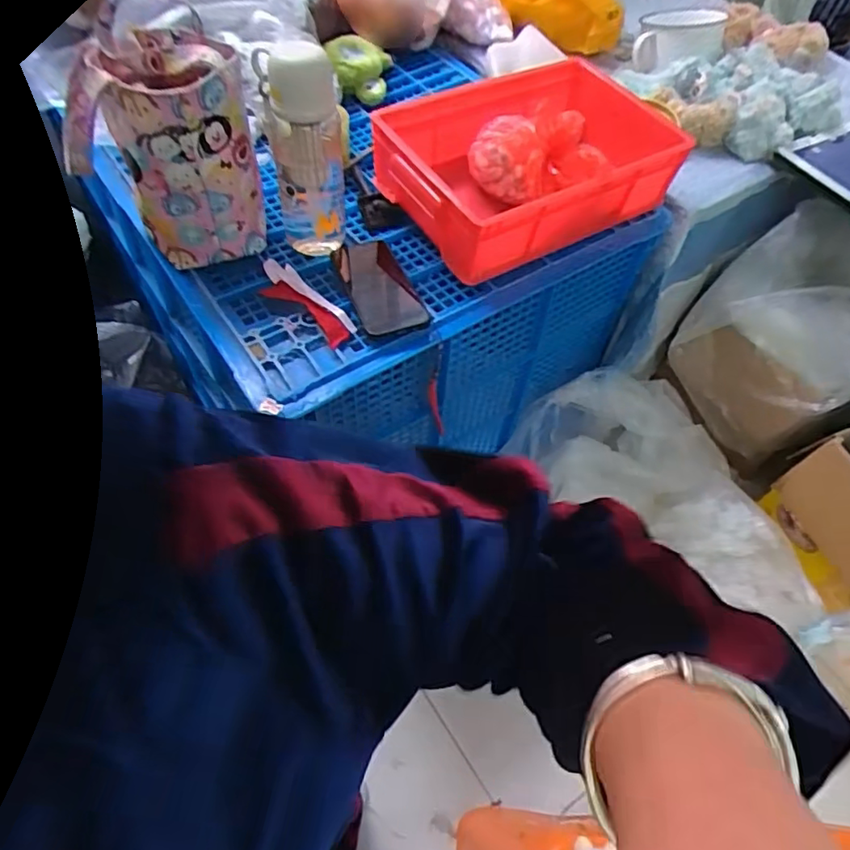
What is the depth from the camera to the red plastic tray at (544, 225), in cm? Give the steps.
Edge pixels: (416, 225), (670, 118)
Physical size parallel to the image plane ≈ 37.1 cm
Apparent size = √((670 − 416)² + (225 − 118)²) = 276 px
Focal length ≈ 580 px
Depth = focal length × physical size / apparent size = 580 × 37.1 / 276 = 78.0 cm
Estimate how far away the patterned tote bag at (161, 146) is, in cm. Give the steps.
Edge pixels: (180, 30), (180, 270)
Physical size parallel to the image plane ≈ 27.5 cm
Apparent size = 270 − 30 = 240 px
Depth = focal length × physical size / apparent size = 580 × 27.5 / 240 = 66.5 cm
